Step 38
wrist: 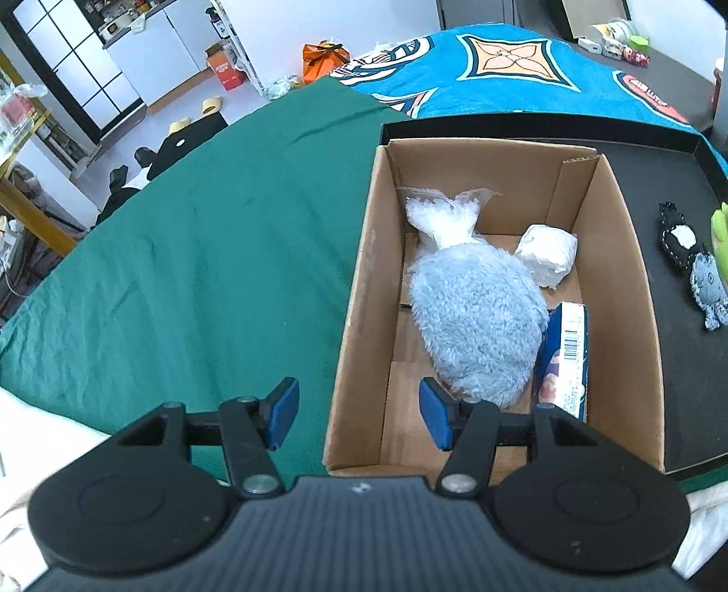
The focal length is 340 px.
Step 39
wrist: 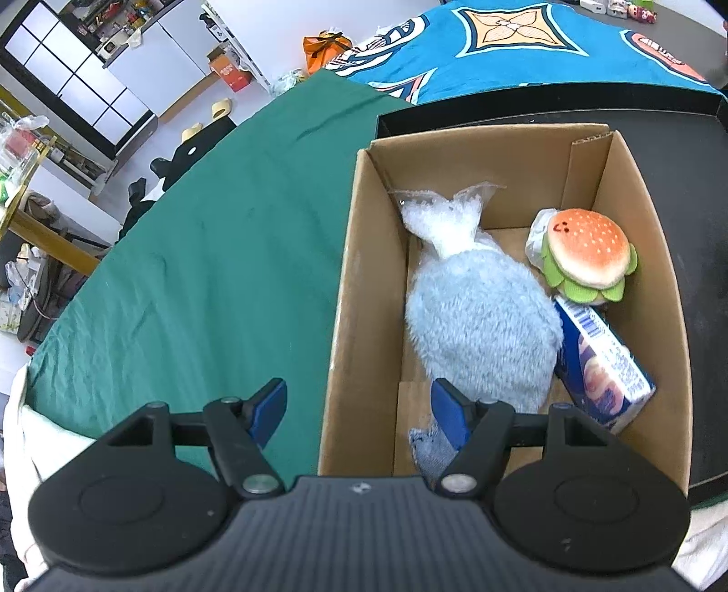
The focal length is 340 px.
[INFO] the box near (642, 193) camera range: 11.0 centimeters
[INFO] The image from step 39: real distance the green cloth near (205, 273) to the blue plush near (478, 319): 32.5 centimeters
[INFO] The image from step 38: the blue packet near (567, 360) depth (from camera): 14.8 centimeters
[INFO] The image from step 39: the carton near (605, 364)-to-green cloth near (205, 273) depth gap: 24.7 centimeters
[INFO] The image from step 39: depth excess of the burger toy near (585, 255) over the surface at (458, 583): 9.5 centimeters
